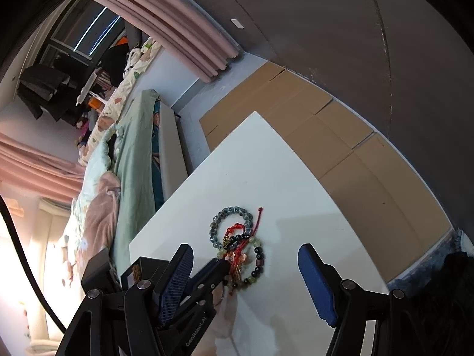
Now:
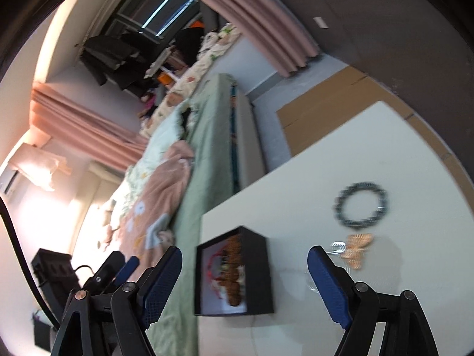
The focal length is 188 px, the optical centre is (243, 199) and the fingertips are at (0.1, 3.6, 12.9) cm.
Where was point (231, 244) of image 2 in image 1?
[135, 273]
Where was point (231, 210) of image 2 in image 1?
[145, 238]
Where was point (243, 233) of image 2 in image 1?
[141, 262]
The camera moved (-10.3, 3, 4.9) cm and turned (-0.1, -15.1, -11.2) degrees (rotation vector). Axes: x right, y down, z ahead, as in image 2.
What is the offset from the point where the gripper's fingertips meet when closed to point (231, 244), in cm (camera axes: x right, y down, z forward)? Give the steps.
Same point in image 1: (135, 273)
Lens distortion: too large to triangulate
Depth by eye ~ 23.4 cm
Right of the camera ~ -1.6 cm
Down from the camera ~ 5.8 cm
Offset = (right, down, depth) - fingertips = (-1.6, 5.8, 23.4) - (0.1, 3.6, 12.9) = (-1.7, 2.2, 10.5) cm
Between the fingers? no
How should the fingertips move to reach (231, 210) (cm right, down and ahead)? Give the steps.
Same point in image 1: (145, 238)
Lens distortion: too large to triangulate
Depth by eye ~ 36.8 cm
Right of the camera = (x - centre x) * depth / focal length = (231 - 243) * 36.8 / 188 = -2.3 cm
Down from the camera = (y - centre y) * depth / focal length = (210 - 199) * 36.8 / 188 = 2.2 cm
Offset = (right, down, depth) - fingertips = (-2.3, 2.2, 36.8) - (0.1, 3.6, 12.9) = (-2.4, -1.4, 23.9) cm
Between the fingers? no
